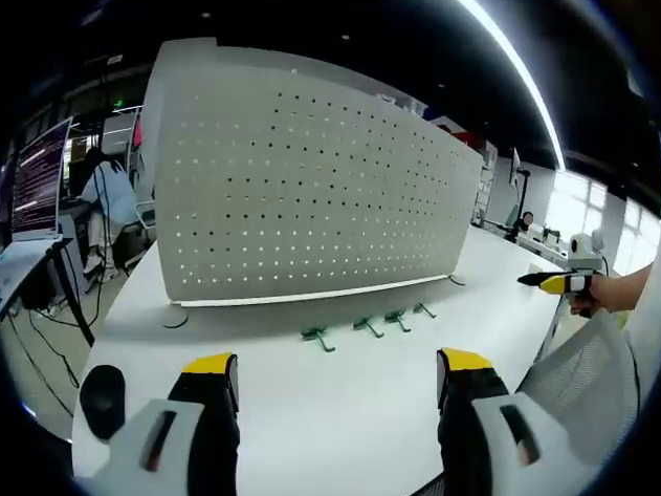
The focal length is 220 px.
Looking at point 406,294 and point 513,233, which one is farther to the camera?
point 513,233

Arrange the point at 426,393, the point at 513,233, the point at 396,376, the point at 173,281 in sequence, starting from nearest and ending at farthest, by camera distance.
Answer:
the point at 426,393 < the point at 396,376 < the point at 173,281 < the point at 513,233

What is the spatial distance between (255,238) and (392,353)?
0.269 m

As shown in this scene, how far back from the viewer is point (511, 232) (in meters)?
1.715

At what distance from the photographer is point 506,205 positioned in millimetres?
3807

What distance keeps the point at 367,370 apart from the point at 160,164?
15.61 inches

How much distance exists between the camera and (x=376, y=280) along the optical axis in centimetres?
46.3

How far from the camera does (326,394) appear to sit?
0.218m

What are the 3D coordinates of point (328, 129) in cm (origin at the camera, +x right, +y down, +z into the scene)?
(-0.4, -17.8, 30.1)

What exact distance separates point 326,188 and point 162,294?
354mm

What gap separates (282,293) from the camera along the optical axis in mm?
377

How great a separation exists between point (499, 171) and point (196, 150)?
229.60 inches

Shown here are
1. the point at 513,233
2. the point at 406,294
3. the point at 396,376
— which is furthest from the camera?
the point at 513,233

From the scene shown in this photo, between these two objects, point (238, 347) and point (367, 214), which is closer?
point (238, 347)

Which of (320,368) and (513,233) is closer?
(320,368)

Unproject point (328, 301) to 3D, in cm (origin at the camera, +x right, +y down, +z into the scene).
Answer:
(-0.4, 10.0, 40.7)

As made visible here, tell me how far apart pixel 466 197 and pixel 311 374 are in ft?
1.806

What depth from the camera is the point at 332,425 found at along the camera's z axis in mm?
179

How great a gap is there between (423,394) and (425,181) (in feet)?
1.281

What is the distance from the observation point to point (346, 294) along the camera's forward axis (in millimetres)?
440

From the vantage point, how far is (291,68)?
2.121m

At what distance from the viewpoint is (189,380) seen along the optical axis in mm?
68

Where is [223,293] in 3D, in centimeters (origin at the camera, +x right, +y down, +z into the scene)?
(-17.7, 7.3, 33.1)
